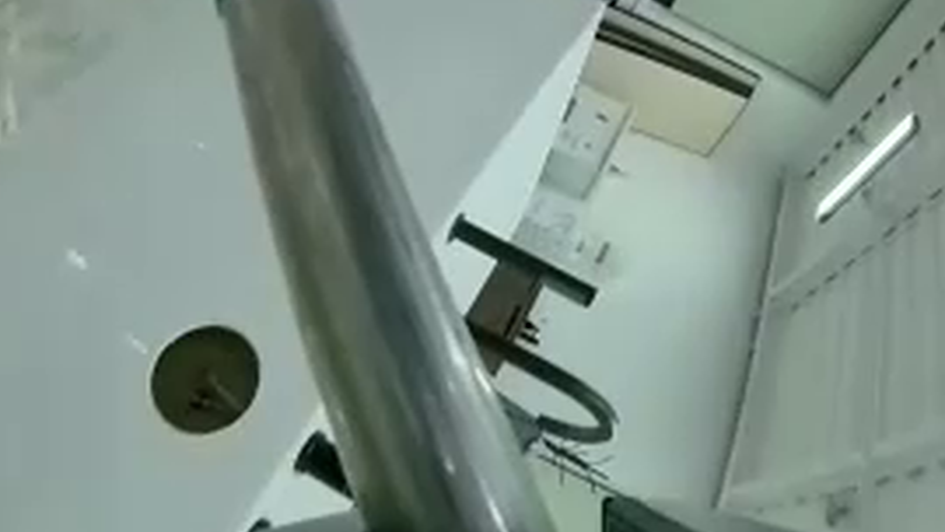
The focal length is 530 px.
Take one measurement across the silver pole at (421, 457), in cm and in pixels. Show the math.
True size ≈ 3.0 cm
Edge pixels: (356, 487), (506, 420)
Size in pixels = √((506 − 356)² + (487 − 420)²) = 164 px
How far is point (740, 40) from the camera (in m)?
5.13
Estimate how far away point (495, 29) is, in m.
0.82
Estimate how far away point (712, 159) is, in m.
5.65
